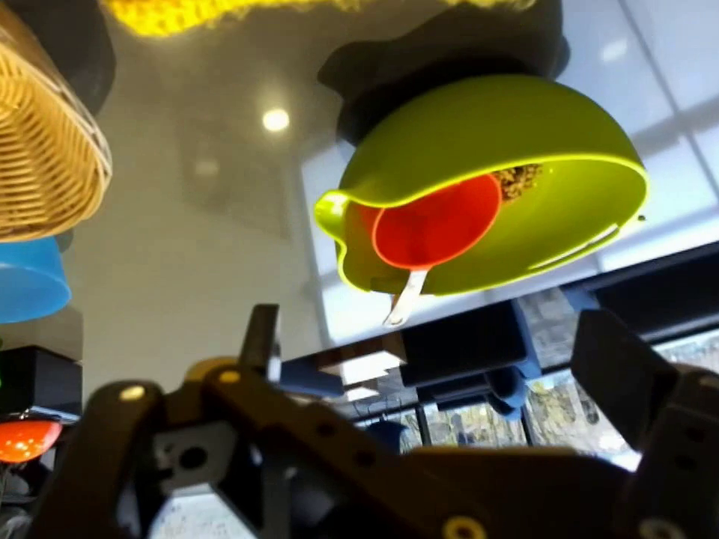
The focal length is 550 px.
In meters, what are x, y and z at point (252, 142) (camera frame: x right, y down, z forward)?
(-0.070, -0.083, 0.355)

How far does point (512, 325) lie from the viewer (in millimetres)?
1432

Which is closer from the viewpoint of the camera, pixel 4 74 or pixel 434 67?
pixel 4 74

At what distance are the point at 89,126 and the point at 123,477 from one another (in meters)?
0.195

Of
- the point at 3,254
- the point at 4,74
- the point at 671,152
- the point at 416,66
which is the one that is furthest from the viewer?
the point at 671,152

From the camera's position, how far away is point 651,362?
131 millimetres

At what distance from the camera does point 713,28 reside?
34.4 cm

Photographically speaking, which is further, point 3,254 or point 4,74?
point 3,254

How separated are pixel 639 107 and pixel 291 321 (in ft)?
1.502

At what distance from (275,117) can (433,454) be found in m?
0.278

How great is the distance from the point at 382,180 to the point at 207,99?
0.113 metres

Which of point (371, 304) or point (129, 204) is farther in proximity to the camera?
point (371, 304)

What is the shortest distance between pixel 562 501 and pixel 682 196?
0.570 metres

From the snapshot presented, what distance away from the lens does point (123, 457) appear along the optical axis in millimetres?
88

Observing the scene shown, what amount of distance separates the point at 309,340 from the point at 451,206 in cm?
47.7

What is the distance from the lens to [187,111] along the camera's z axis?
31.6 cm

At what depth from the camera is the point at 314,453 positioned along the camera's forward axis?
0.085 m

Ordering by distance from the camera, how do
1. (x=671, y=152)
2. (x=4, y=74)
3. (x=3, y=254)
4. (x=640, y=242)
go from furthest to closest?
(x=640, y=242) → (x=671, y=152) → (x=3, y=254) → (x=4, y=74)

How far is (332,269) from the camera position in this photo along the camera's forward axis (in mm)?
577

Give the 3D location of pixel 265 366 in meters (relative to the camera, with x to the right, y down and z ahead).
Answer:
(-0.022, 0.022, 0.125)

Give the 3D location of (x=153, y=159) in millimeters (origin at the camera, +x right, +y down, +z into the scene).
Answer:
(-134, -72, 350)

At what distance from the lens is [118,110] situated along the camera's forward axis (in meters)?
0.303

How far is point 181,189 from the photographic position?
38.7 cm
